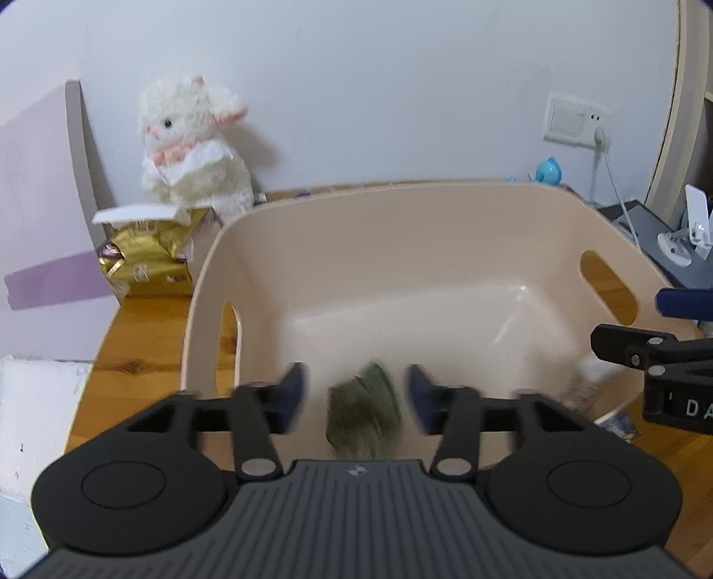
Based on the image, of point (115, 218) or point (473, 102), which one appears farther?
point (473, 102)

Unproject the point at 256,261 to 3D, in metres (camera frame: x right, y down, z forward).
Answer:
(-0.077, -0.022, 0.245)

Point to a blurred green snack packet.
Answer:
(363, 412)

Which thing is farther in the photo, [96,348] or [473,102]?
[96,348]

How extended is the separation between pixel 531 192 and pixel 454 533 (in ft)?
0.93

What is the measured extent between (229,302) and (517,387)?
0.22 metres

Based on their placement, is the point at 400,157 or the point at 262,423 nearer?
the point at 262,423

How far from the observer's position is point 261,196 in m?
0.49

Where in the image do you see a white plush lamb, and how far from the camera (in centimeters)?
(191,148), 33.9 centimeters

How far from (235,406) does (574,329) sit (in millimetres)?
288

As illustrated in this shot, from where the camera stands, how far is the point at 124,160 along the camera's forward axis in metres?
0.42

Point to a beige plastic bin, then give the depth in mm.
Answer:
(427,232), 269 mm

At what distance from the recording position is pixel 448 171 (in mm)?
516

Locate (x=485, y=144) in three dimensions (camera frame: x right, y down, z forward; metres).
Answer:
(0.211, -0.241, 0.487)

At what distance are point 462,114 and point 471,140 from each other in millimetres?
47

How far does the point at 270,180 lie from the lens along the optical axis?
49.6 centimetres

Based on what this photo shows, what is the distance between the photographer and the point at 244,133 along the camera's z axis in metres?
0.44

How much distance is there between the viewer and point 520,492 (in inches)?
1.89

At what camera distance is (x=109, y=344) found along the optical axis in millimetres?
283

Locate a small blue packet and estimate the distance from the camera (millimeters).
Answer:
[619,423], 177 millimeters

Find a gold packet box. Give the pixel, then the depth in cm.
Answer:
[147,253], 31.2 cm

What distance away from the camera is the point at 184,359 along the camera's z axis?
13.0cm
